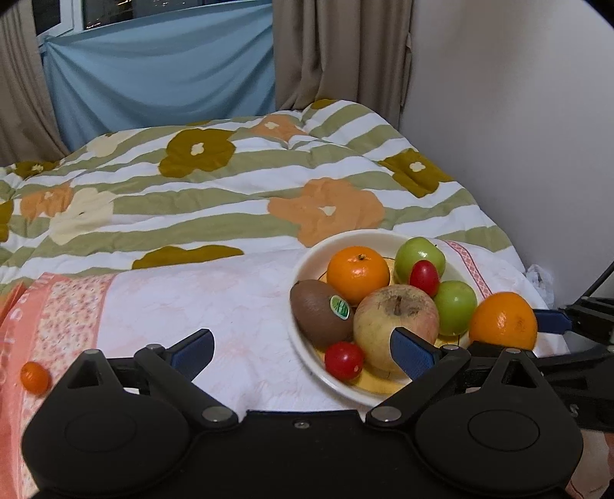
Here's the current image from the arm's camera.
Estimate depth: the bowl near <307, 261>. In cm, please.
28.3 cm

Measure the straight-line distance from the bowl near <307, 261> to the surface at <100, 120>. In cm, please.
145.8 cm

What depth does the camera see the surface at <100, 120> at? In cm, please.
103.0 cm

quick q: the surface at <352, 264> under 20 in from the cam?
yes

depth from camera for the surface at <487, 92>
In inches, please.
27.6 in

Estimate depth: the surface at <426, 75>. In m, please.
0.964 m

